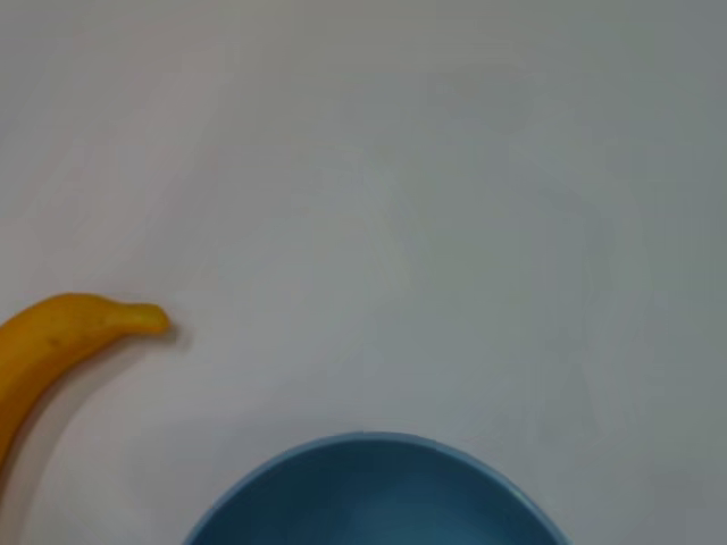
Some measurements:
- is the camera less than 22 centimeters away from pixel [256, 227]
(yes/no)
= No
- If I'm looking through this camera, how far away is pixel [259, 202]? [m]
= 0.379
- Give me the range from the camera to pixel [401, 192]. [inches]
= 14.3
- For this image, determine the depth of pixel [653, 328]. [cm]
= 29.9
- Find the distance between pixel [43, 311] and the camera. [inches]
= 13.3
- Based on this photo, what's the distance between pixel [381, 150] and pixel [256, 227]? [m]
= 0.081
